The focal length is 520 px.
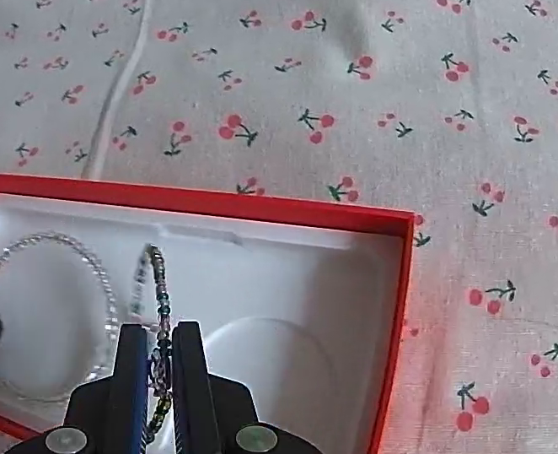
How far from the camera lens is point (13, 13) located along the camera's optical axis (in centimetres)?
30.7

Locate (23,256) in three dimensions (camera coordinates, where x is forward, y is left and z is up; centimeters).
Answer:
(19.0, 10.1, -1.2)

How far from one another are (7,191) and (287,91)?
131 millimetres

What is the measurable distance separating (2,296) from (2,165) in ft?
0.334

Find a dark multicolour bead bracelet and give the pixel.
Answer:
(159,280)

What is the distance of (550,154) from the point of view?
198 millimetres

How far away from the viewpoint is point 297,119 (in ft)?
0.732

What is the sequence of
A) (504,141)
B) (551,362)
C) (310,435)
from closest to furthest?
(310,435)
(551,362)
(504,141)

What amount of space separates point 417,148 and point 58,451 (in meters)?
0.178

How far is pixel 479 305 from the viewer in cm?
18.7

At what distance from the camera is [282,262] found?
170mm

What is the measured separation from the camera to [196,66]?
0.255m

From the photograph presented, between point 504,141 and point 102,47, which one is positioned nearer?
point 504,141

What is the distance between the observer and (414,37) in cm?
23.8

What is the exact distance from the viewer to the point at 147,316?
0.172 m

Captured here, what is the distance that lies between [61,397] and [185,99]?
0.149 metres

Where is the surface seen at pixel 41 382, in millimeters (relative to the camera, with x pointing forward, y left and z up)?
(168, 83, -58)

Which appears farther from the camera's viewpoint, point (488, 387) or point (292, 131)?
point (292, 131)

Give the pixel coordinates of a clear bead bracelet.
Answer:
(45, 242)
